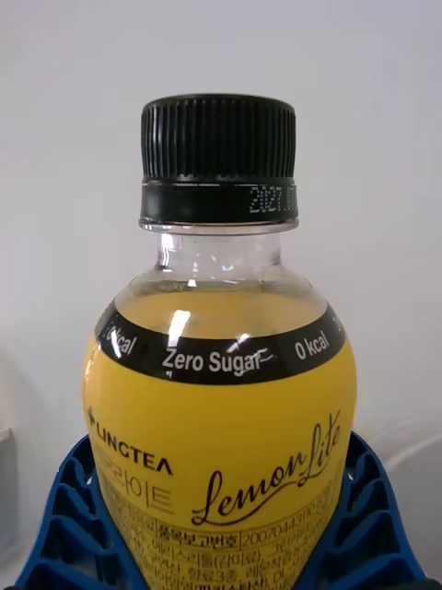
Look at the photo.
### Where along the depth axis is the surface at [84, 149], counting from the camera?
18.6 inches

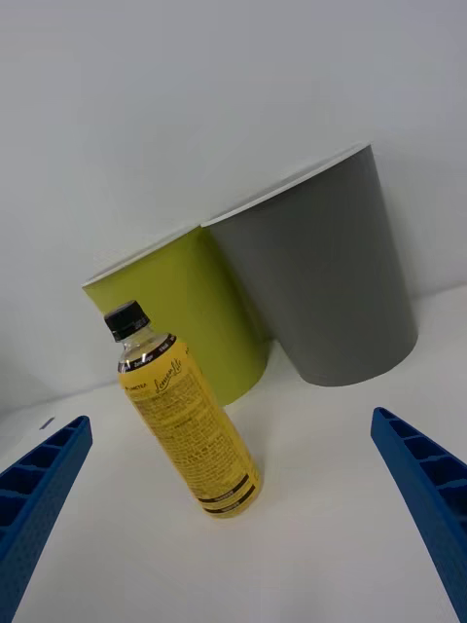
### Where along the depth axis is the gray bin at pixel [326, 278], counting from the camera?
14.8 inches

